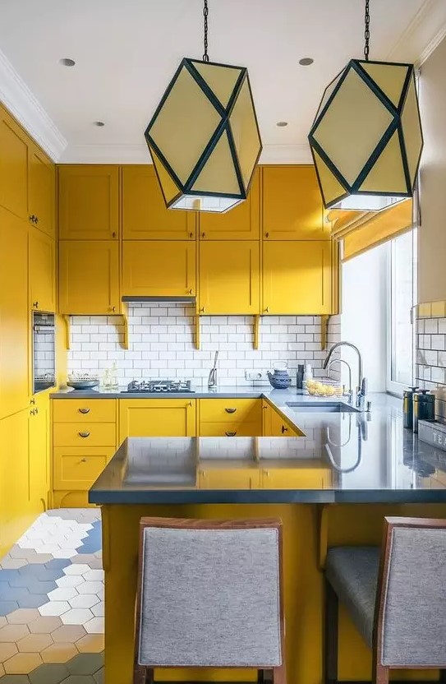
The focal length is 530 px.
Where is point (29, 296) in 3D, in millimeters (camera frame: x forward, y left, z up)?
(3553, 1300, 306)

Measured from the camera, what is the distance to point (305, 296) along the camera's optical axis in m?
4.27

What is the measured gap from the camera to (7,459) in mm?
3189

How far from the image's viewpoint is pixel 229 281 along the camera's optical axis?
4.25 m

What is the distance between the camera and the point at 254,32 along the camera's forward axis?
8.56 ft

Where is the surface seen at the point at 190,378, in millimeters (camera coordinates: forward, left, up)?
(4562, 276, -315)

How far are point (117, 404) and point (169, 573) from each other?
9.28 ft

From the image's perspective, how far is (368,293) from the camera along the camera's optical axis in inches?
160

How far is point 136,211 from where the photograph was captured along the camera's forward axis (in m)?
4.20

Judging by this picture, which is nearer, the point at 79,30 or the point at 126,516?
the point at 126,516

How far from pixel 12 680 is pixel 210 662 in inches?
47.5

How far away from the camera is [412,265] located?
337cm

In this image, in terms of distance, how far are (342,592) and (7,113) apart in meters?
3.11

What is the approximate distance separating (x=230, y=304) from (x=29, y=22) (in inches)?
91.8

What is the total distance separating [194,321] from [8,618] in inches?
103

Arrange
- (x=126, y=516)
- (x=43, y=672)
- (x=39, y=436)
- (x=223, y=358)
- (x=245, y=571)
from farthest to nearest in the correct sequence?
(x=223, y=358)
(x=39, y=436)
(x=43, y=672)
(x=126, y=516)
(x=245, y=571)

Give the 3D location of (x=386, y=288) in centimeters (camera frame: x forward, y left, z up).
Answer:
(396, -122, 40)

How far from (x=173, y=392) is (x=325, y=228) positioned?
5.84 ft

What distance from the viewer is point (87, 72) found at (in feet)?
9.93

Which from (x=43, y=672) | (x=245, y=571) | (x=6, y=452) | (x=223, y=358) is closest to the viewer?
(x=245, y=571)

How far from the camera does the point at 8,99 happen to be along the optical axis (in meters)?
3.13

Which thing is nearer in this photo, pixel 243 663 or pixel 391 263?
pixel 243 663

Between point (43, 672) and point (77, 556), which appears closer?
point (43, 672)
